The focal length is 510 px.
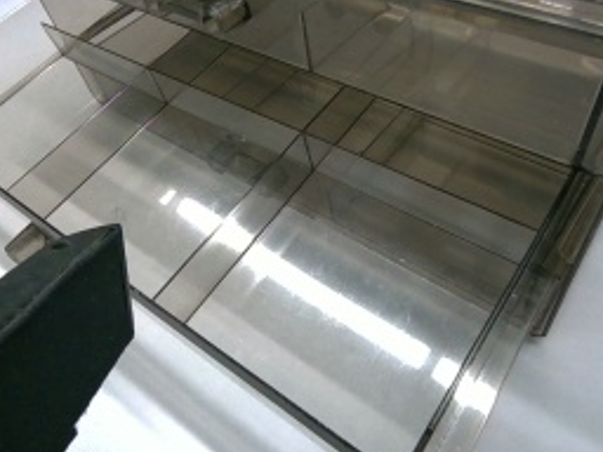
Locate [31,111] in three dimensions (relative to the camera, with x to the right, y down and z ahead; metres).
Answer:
(-0.141, -0.060, 0.273)

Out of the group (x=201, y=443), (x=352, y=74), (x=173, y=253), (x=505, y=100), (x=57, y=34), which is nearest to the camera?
(x=505, y=100)

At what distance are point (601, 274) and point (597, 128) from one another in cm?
9.1

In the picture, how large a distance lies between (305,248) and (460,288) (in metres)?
0.058

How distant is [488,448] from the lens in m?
0.141

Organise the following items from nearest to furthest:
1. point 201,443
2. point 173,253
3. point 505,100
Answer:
point 505,100
point 201,443
point 173,253

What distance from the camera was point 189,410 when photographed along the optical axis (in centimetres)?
16.3

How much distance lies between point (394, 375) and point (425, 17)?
0.105 meters

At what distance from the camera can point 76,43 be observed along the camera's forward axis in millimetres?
228

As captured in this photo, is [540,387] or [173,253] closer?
[540,387]

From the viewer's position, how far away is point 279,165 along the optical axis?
0.680 feet

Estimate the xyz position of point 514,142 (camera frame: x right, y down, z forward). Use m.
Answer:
(0.048, -0.019, 0.112)

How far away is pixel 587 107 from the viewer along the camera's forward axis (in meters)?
0.094

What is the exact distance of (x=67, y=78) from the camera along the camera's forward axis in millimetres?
288

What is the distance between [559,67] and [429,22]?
2.8 centimetres

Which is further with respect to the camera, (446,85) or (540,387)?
(540,387)

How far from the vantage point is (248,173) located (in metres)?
0.213

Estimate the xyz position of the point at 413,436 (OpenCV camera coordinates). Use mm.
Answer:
(32, 60, 147)

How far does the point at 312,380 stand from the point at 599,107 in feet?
0.367

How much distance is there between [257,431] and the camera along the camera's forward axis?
0.155 meters

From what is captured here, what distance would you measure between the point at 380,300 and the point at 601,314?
0.231 feet

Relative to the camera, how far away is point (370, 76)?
127 millimetres

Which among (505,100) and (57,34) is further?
(57,34)
